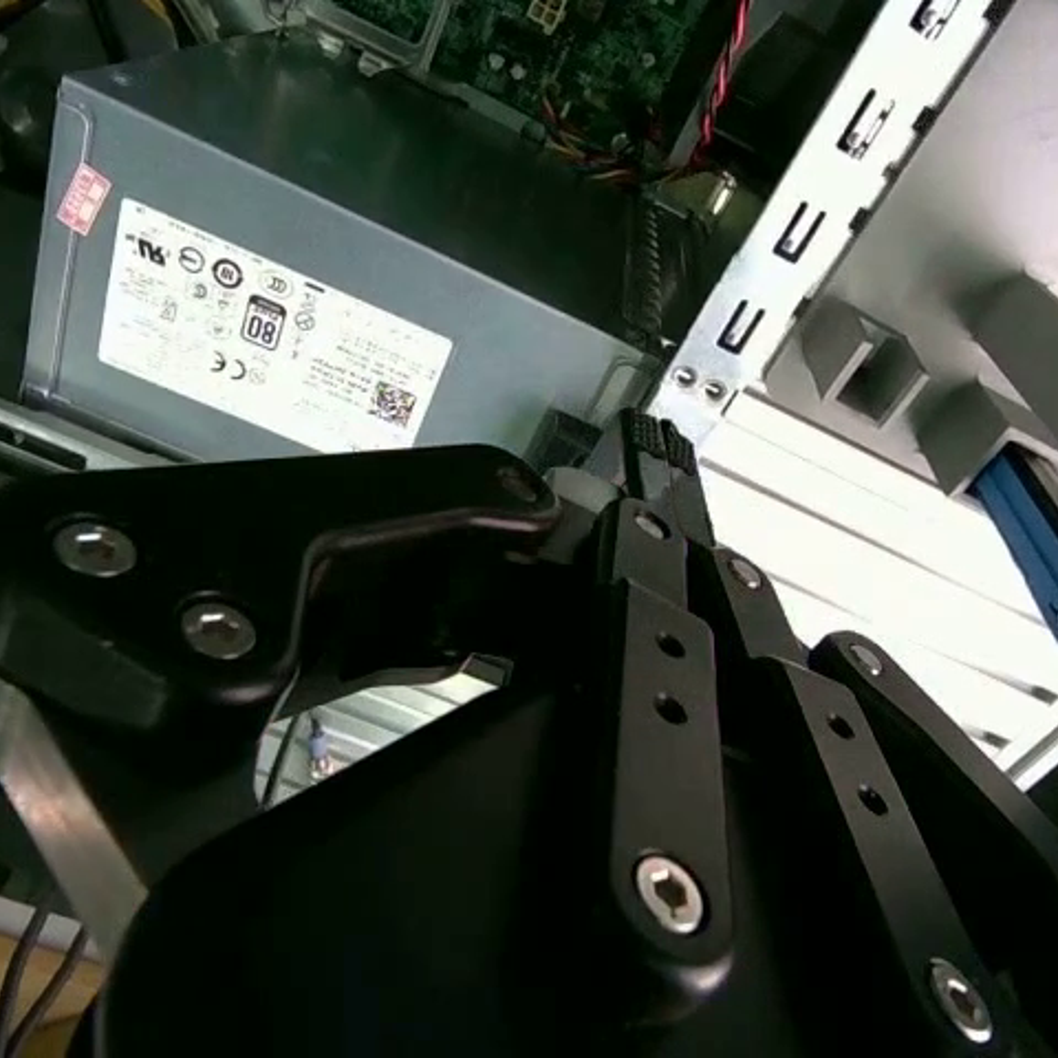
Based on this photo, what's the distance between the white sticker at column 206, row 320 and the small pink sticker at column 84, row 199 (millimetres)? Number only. 34
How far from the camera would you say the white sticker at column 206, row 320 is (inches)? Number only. 8.0
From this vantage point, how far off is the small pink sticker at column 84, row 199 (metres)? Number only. 0.189
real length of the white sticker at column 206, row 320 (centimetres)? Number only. 7.6
